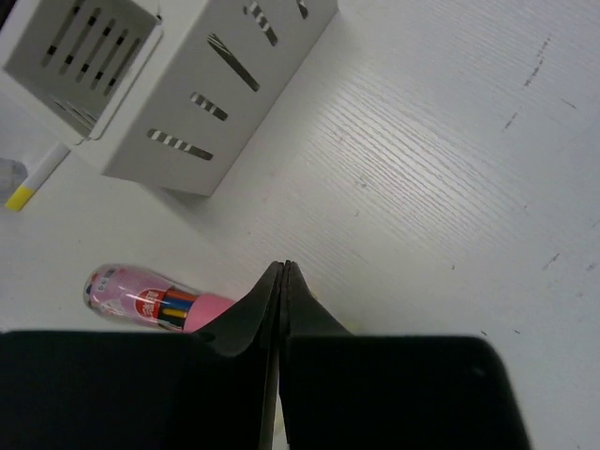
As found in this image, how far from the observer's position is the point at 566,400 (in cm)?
25.3

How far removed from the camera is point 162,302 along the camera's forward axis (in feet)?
0.94

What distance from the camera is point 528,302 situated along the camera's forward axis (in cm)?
25.9

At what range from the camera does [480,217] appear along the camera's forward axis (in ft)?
0.88

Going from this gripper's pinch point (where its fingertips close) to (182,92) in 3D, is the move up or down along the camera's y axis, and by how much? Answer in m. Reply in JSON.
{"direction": "up", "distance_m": 0.095}

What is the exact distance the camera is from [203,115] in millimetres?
238

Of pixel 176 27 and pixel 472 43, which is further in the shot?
pixel 472 43

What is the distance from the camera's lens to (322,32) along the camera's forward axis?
0.973ft

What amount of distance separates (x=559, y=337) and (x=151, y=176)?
298 millimetres

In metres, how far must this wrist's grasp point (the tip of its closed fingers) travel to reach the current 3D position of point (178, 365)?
0.12

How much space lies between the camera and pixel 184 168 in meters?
0.26

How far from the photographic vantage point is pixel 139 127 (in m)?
0.20

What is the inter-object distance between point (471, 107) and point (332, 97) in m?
0.10

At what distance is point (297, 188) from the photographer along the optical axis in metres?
0.30

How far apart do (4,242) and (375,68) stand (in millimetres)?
402

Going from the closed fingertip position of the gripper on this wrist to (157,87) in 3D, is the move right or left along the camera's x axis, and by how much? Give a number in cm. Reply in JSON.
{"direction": "left", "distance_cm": 6.9}

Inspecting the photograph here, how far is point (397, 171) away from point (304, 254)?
0.10 metres

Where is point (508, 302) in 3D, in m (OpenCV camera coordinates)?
(0.150, 0.052, 0.262)

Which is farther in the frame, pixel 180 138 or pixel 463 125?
pixel 463 125

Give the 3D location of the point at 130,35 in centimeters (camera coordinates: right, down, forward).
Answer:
(-12.3, -14.2, 26.3)

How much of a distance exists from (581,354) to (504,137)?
0.16 meters

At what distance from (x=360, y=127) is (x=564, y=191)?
153 mm

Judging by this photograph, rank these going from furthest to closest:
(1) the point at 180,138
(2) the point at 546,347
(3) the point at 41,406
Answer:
(2) the point at 546,347
(1) the point at 180,138
(3) the point at 41,406

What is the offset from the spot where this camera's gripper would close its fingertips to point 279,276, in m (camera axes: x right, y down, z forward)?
(-0.001, -0.001, -0.020)

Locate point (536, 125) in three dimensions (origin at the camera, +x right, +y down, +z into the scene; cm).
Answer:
(16.9, -7.5, 26.0)

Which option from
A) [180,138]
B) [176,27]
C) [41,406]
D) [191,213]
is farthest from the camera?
[191,213]

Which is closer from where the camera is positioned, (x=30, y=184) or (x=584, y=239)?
(x=584, y=239)
